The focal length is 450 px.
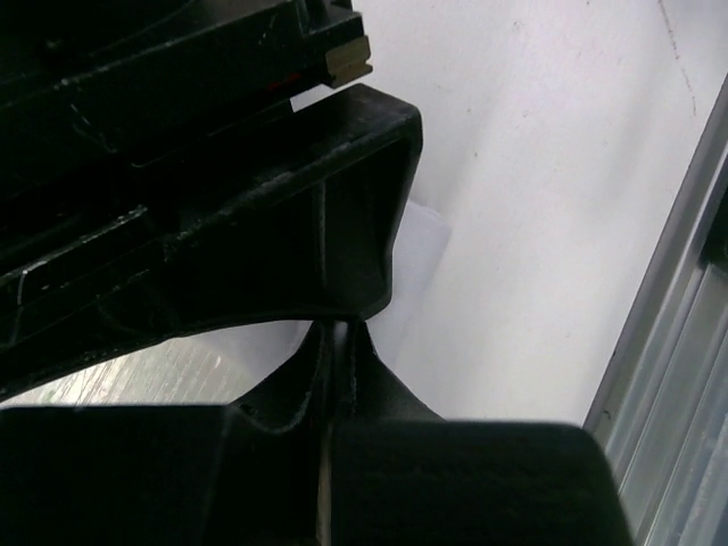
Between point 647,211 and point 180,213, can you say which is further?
point 647,211

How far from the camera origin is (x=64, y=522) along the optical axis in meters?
0.03

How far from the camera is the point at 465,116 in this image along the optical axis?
0.631ft

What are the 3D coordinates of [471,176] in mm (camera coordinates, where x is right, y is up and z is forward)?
(48, 43, 194)

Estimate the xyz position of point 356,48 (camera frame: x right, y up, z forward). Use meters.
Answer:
(-0.001, 0.039, 0.076)

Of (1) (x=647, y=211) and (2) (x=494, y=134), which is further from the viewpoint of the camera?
(1) (x=647, y=211)

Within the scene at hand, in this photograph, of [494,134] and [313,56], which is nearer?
[313,56]

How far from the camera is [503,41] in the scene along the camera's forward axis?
0.645 ft

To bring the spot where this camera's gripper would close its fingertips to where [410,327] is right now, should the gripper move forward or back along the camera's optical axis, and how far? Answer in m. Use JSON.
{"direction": "forward", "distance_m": 0.039}

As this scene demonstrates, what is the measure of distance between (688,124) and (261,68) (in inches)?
9.85

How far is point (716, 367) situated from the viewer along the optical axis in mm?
235

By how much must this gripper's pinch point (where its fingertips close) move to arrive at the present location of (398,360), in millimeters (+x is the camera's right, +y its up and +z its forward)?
(21, -18, 38)

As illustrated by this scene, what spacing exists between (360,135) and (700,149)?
23.6cm

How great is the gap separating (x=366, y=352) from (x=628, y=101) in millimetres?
198

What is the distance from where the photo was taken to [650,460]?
0.22 meters

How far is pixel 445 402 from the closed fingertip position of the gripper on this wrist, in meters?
0.07

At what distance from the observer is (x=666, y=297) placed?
226 millimetres

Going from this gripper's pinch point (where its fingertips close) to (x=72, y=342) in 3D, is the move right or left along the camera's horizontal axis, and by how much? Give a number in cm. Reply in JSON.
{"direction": "left", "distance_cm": 4.2}

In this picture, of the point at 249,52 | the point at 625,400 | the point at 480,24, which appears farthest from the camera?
the point at 625,400

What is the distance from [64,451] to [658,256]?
0.856 feet

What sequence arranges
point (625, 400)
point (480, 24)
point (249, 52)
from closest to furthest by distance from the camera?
point (249, 52) → point (480, 24) → point (625, 400)

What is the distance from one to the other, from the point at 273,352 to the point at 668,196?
211mm

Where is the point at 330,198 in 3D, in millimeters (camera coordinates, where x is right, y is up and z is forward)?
(-7, 18, 103)

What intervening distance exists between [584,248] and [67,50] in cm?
21.2

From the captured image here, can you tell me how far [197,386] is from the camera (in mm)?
165

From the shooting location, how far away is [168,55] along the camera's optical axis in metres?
0.06

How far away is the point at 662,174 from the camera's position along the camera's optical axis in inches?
8.85
